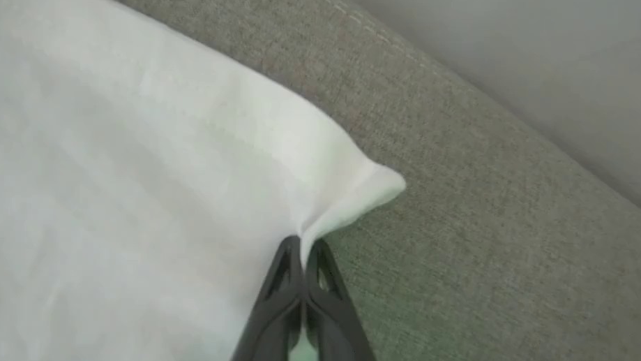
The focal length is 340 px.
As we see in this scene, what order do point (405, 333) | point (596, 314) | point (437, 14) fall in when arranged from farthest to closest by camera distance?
point (437, 14) → point (596, 314) → point (405, 333)

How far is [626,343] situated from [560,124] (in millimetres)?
153

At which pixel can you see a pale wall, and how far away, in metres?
(556, 21), 0.178 metres

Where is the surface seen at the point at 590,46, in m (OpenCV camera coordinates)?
(0.136, -0.068, 0.180)

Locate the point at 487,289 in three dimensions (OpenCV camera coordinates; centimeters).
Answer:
(5.7, 3.7, 11.8)

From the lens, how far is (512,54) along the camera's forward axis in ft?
0.69

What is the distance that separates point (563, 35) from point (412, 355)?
178 mm

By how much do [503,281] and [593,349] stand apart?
4.4 cm

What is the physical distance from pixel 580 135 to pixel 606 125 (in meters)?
0.02

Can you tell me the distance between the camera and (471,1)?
194 mm

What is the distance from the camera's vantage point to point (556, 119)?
23.8cm

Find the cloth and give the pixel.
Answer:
(358, 197)

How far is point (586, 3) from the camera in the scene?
16.0 centimetres

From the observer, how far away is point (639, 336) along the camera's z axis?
0.13 meters

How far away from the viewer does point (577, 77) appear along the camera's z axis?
0.20m

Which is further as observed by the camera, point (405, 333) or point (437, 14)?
point (437, 14)

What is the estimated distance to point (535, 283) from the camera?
0.407ft

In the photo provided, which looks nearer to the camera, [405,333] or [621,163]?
[405,333]

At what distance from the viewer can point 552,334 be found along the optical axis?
12.0 cm
